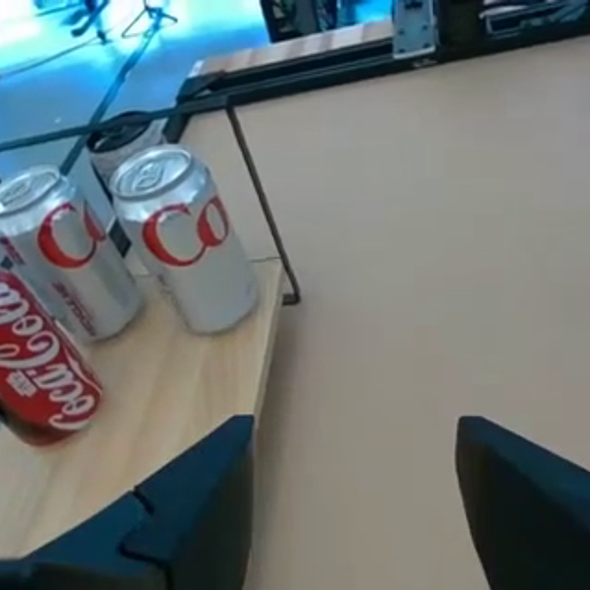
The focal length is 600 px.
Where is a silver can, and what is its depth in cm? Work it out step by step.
Position in the image: (60, 248)
Edges: (14, 178), (116, 332)
Size in the image = √((116 - 14)² + (332 - 178)²) = 185 px
True size ≈ 12.8 cm
Depth = focal length · true size / size in the image = 600 · 12.8 / 185 = 41.5 cm
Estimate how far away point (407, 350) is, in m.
0.449
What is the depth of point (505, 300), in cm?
45.5
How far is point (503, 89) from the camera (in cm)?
66.4
